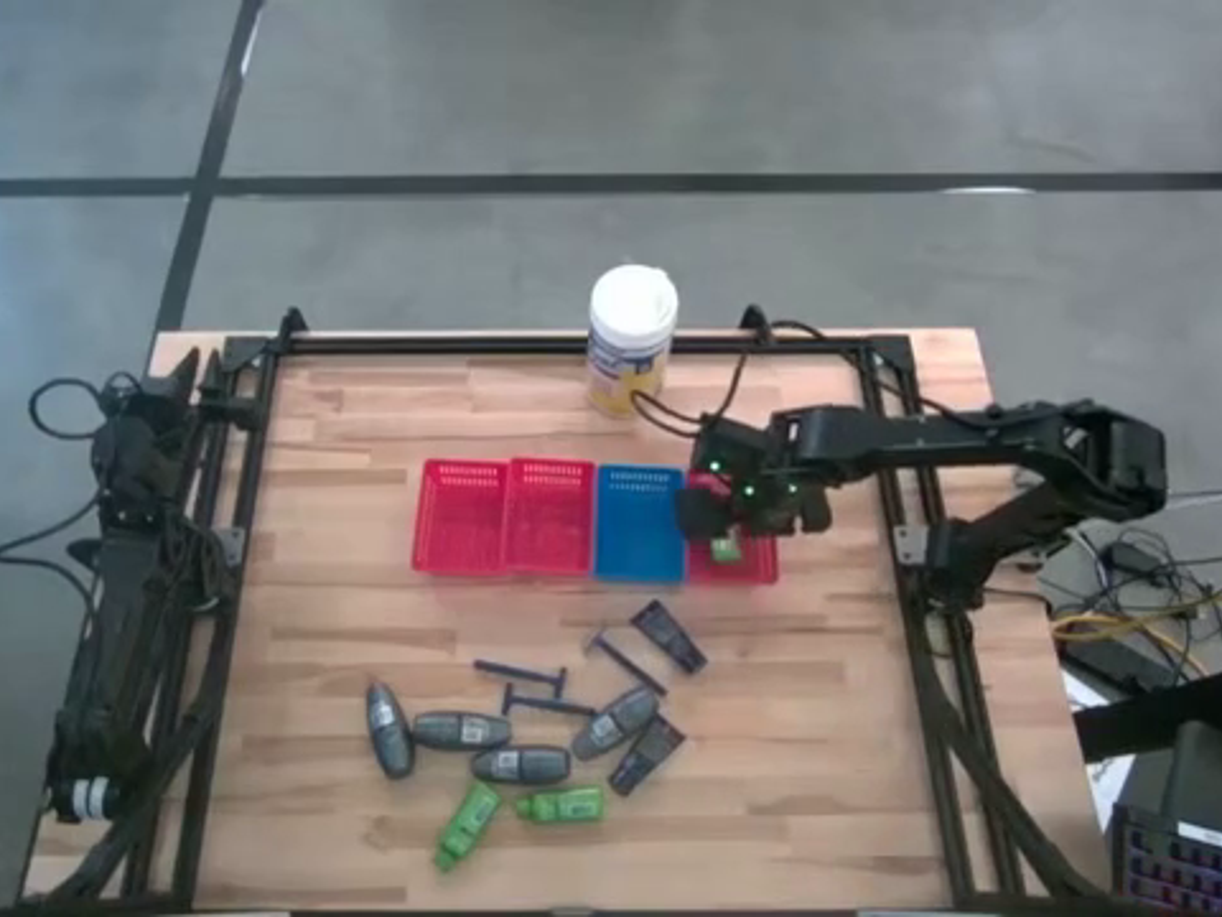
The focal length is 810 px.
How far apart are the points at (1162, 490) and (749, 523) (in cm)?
37.9
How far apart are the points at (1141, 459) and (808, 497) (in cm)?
34.3
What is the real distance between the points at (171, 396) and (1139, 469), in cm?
92.0
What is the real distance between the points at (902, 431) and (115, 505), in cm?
79.2
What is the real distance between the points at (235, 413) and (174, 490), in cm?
10.8
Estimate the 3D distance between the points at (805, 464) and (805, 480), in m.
0.015
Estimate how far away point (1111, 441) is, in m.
0.687
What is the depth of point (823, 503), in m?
0.954
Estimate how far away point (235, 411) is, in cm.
92.8
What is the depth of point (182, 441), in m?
0.907
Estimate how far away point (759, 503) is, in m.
0.883
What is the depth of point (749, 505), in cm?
90.3
